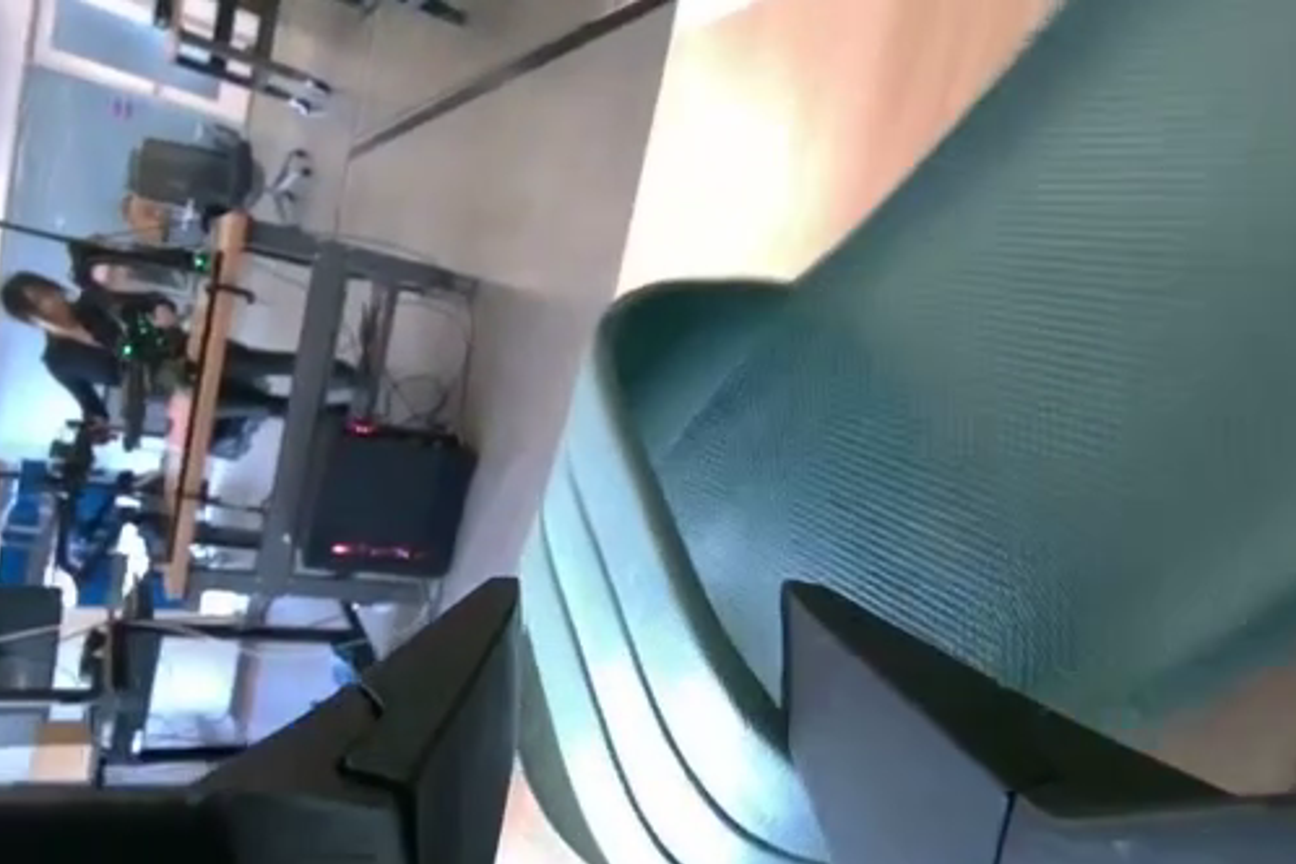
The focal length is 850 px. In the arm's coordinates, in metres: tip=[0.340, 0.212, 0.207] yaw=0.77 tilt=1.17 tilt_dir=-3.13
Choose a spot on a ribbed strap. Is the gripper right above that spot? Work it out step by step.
Ribbed strap: pixel (657, 649)
Where the gripper would land: (713, 627)
Gap right in the image ≈ -0.013 m
Gap up in the image ≈ -0.002 m
Image right, in the arm's axes = (cos(yaw), sin(yaw)) = (cos(0.77), sin(0.77)) = (0.718, 0.696)
Image up, in the arm's axes = (-sin(yaw), cos(yaw)) = (-0.696, 0.718)
Move = gap right × image right + gap up × image up = -0.013 × (0.718, 0.696) + (-0.002) × (-0.696, 0.718) = (-0.008, -0.010) m
Goal = tip + move = (0.340, 0.212) + (-0.008, -0.010) = (0.332, 0.202) m
Distance to move = √((-0.008)² + (-0.010)²) = 0.013 m
Lined up (within 0.02 m)? 0.013 < 0.02, so yes
